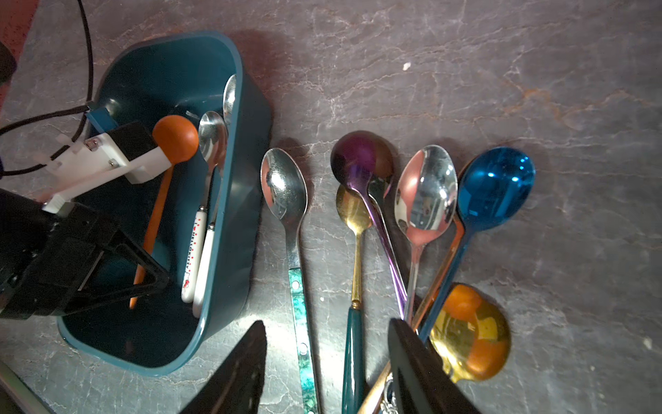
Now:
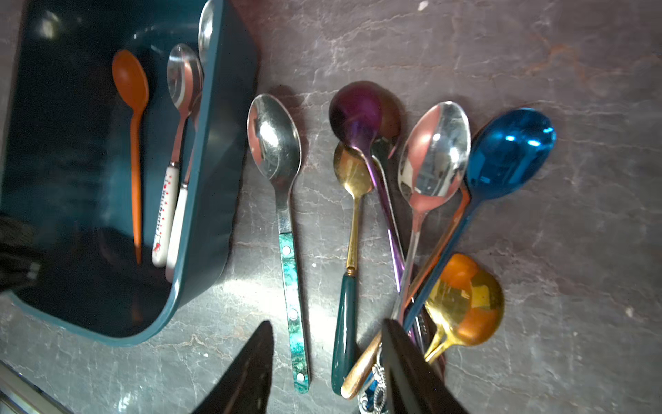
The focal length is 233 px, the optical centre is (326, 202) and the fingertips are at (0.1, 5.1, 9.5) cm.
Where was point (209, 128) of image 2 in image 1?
[232, 175]
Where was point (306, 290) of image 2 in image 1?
[315, 324]
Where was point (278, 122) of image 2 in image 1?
[287, 170]
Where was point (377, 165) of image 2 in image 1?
[374, 203]
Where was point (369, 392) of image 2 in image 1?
out of view
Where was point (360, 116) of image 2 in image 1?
[357, 160]
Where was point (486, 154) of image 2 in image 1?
[471, 190]
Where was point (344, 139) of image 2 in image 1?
[343, 182]
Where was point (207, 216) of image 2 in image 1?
[230, 251]
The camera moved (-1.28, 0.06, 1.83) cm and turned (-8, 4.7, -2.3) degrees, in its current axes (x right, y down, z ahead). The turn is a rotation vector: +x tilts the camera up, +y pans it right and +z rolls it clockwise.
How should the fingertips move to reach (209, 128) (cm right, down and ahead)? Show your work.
Match in image 1: (232, 175)
Lens distortion: small, but non-square pixels can throw off triangulation
Depth by eye ≈ 13.5 cm
Right of the camera ≈ -6.8 cm
Down from the camera ≈ -4.0 cm
Offset = (right, down, depth) − fingertips = (-6.8, -4.0, 13.5) − (0.1, 5.1, 9.5) = (-6.9, -9.1, 4.0) cm
Between the fingers? no
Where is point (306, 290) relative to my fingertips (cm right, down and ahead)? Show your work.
Match in image 1: (315, 324)
Lens distortion: small
Without the rotation = (315, 324) rotated by (8, -4.7, 2.3) degrees = (293, 285)
Disparity in x = 293 − 306 = -13 px
Pixels from centre = 293 − 326 = -33 px
Depth = (focal length × move right − pixels from centre × move ahead) / disparity = (233 × (-1.28) − (-33) × 1.83) / (-13) = (-298.24 − (-60.39)) / (-13) = -237.85 / (-13) = 18.3 cm
Right of the camera ≈ -1.6 cm
Down from the camera ≈ 6.4 cm
Offset = (right, down, depth) − fingertips = (-1.6, 6.4, 18.3) − (0.1, 5.1, 9.5) = (-1.7, 1.3, 8.8) cm
Between the fingers? no
